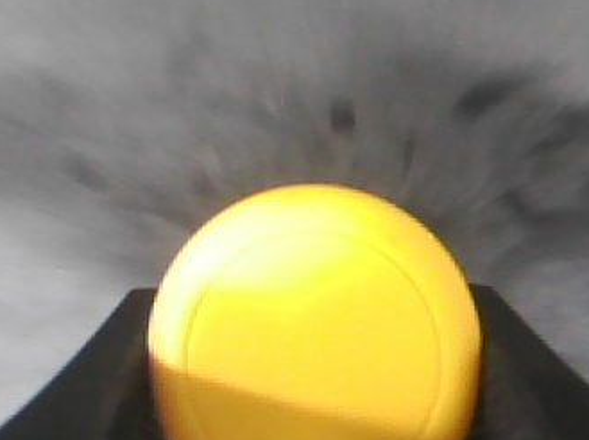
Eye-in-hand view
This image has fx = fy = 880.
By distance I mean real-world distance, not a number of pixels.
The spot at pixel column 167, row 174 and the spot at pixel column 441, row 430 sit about 0.123 metres from each other.
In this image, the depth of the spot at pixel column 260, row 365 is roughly 0.102 metres.
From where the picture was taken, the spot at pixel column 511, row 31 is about 0.205 metres away.
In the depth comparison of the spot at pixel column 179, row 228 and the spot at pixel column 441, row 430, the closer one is the spot at pixel column 441, row 430.
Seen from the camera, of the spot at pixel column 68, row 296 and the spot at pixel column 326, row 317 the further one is the spot at pixel column 68, row 296.
